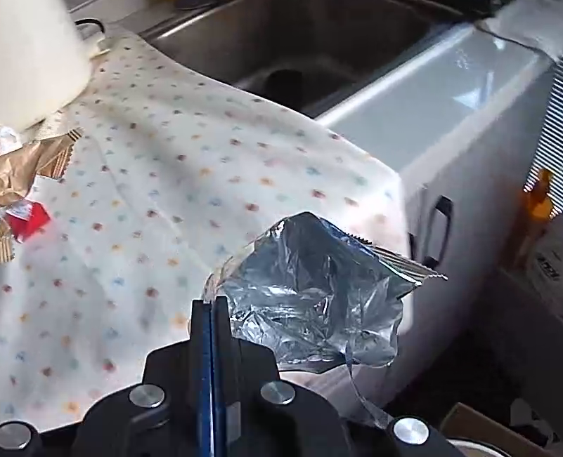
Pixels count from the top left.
distance from the surface at (481, 323) to the surface at (147, 109) is roughly 36.8 inches
The difference in camera distance, the surface at (481, 323) minus the surface at (166, 382), is 35.4 inches.
From the viewpoint, the surface at (251, 62) is farther than the surface at (2, 379) by approximately 17.0 inches.
